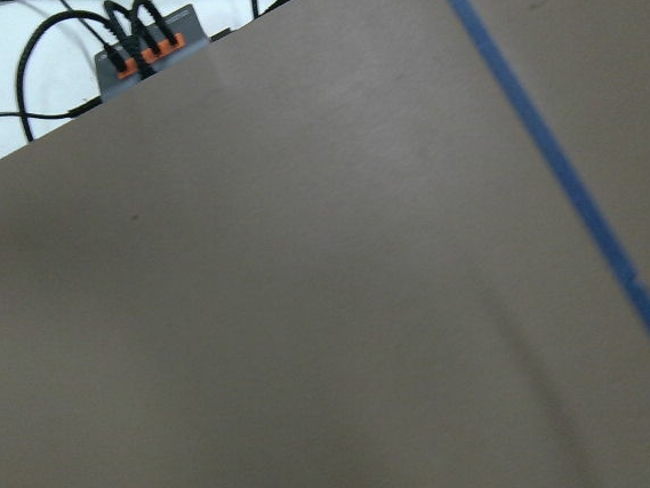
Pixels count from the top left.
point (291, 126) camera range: 11.8 inches
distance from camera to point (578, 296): 10.3 inches
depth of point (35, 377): 11.5 inches
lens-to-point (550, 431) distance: 9.9 inches
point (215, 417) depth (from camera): 10.8 inches
